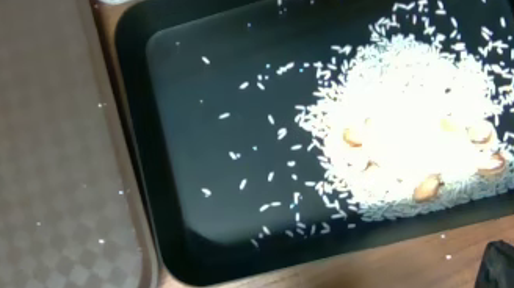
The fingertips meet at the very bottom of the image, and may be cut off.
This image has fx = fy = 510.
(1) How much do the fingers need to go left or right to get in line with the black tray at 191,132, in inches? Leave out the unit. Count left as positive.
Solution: 0.8
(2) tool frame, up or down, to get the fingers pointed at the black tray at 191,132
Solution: down
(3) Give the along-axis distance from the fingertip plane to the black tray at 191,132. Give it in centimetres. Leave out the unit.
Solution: 24.0
